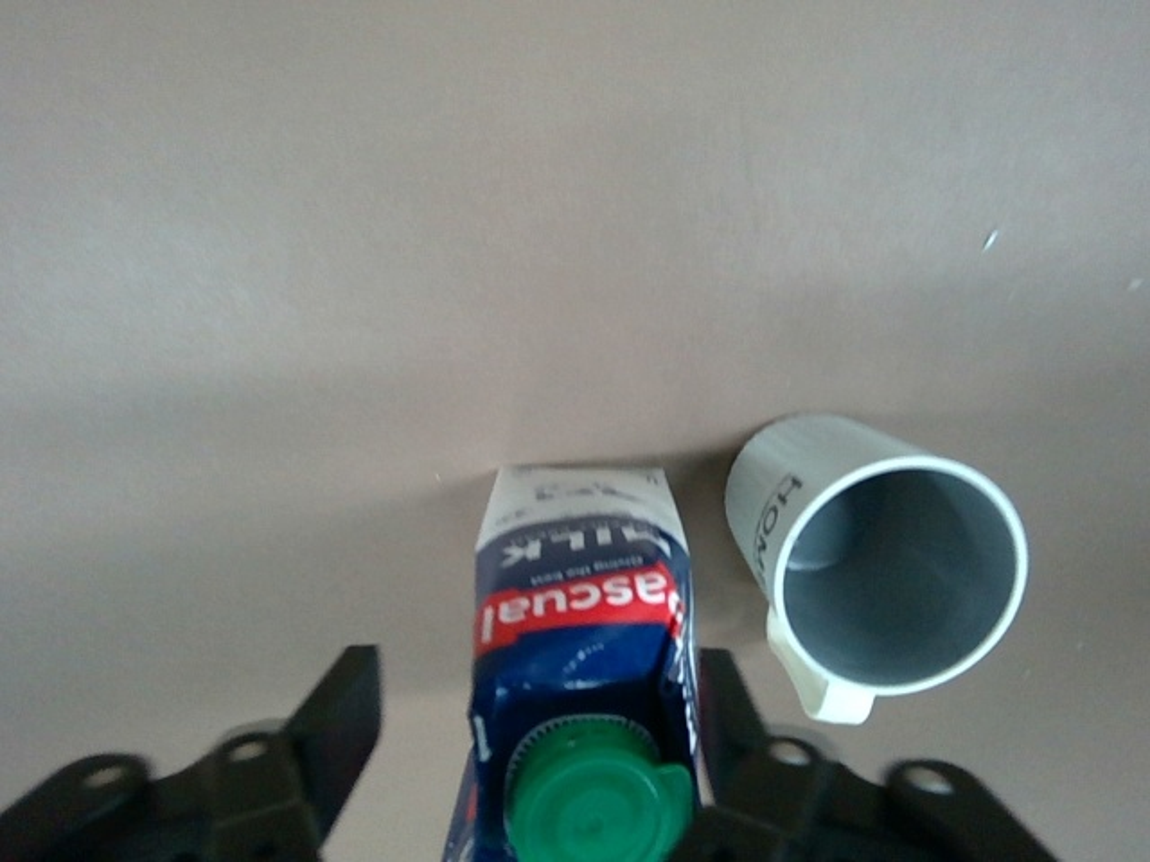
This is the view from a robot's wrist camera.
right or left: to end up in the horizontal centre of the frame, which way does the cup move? Left.
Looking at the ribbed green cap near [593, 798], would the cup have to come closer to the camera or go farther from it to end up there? Closer.
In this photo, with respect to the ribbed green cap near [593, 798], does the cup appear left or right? Right.
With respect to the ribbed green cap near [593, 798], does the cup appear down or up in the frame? Up.
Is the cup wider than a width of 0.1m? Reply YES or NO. NO.
